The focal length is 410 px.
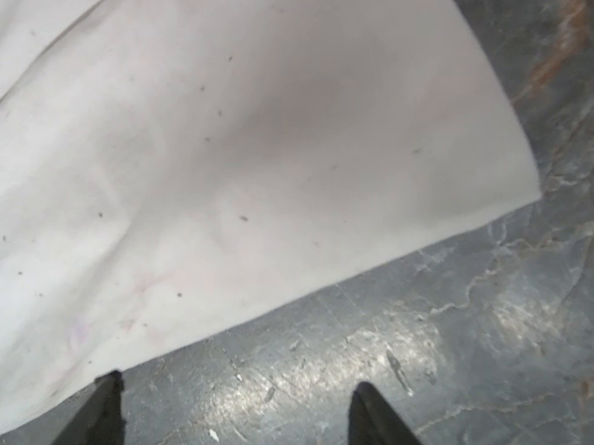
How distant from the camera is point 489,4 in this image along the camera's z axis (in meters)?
0.137

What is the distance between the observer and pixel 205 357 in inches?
7.57

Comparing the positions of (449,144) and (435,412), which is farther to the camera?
(435,412)

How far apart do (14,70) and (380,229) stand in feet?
0.546

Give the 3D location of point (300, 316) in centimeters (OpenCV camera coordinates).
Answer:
(0.0, 3.5, 17.8)

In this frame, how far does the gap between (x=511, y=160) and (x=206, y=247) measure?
11.7 centimetres

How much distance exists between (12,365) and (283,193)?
0.538 feet

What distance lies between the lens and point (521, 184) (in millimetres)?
150

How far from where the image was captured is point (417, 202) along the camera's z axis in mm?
157

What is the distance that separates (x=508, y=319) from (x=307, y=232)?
77 mm

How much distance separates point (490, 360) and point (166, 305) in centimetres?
13.0

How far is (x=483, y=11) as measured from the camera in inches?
5.43

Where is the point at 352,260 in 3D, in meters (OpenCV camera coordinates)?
(0.020, 0.013, 0.166)

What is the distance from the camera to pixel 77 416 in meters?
0.080

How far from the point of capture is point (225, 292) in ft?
0.577

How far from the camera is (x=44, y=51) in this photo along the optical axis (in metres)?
0.154

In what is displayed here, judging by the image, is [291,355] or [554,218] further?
[291,355]

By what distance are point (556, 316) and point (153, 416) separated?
0.178m

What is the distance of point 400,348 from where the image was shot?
0.174 metres

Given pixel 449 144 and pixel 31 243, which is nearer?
pixel 449 144

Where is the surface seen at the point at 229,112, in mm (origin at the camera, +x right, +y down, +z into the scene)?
(-27, -40, 151)
